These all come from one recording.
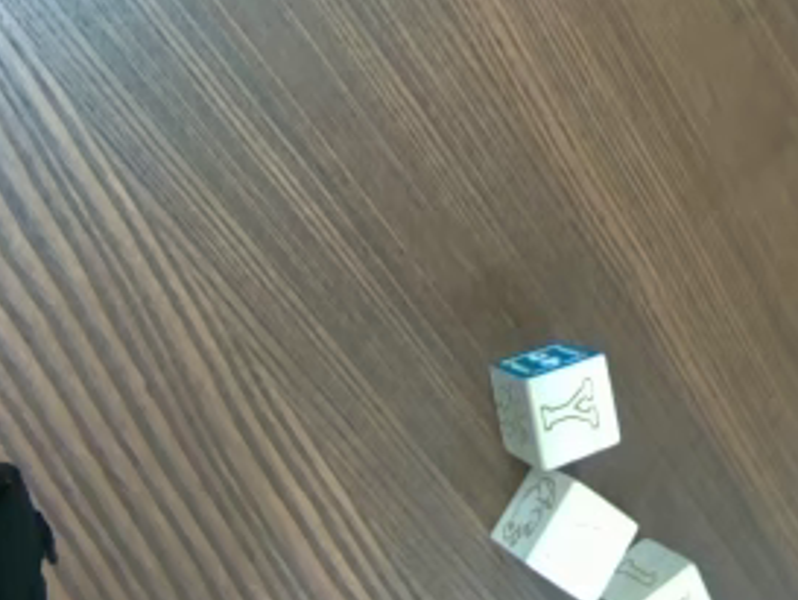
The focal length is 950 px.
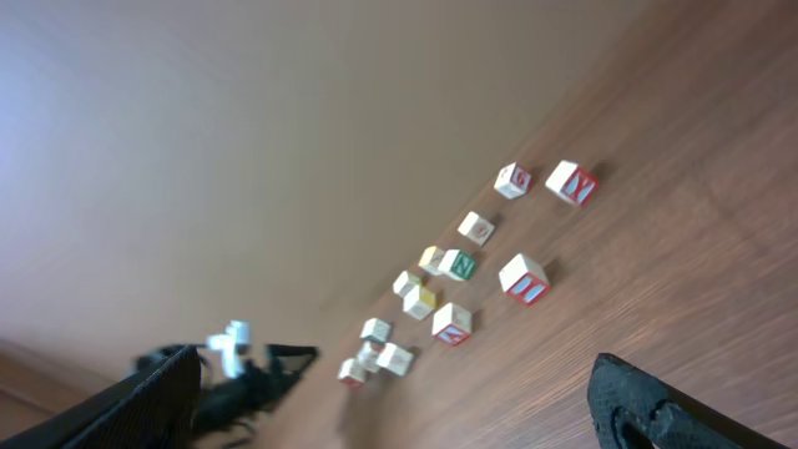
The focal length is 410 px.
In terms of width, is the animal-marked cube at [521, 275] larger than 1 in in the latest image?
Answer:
yes
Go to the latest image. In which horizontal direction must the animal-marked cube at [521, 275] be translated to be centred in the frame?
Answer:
left
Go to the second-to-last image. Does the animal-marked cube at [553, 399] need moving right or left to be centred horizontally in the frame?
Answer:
left
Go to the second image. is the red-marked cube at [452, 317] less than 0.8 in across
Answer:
no
